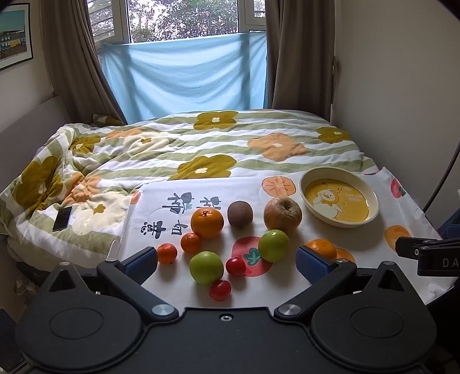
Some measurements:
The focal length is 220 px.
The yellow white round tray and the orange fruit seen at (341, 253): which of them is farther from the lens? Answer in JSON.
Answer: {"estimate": "yellow white round tray"}
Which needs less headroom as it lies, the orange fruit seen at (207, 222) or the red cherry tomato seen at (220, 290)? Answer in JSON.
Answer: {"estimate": "red cherry tomato"}
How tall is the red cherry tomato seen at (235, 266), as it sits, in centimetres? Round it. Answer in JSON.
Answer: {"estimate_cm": 2}
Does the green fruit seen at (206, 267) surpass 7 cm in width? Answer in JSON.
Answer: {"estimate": false}
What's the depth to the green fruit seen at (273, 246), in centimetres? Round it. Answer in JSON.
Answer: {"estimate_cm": 33}
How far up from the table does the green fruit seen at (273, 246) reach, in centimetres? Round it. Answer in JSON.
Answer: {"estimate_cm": 5}
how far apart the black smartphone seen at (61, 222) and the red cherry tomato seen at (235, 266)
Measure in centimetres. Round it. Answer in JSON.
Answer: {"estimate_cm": 76}
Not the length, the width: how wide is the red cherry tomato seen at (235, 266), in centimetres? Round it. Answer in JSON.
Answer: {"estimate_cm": 3}
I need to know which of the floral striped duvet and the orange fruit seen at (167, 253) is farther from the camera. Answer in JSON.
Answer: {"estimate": "floral striped duvet"}
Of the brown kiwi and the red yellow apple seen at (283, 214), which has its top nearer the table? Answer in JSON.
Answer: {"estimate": "brown kiwi"}
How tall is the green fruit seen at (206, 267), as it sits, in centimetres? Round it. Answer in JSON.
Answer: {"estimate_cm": 5}
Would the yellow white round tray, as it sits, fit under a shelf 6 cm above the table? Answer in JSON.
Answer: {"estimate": true}
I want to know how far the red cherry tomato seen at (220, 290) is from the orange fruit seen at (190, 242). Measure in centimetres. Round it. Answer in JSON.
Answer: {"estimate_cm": 10}
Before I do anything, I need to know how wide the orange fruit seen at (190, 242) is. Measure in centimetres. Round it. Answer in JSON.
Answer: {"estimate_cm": 4}
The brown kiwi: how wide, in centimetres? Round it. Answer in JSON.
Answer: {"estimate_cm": 5}
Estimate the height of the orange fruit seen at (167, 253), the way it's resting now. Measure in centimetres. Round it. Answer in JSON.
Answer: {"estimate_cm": 3}
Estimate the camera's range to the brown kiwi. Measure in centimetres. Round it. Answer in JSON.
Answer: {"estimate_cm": 39}
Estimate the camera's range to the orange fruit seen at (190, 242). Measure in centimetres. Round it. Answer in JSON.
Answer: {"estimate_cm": 36}
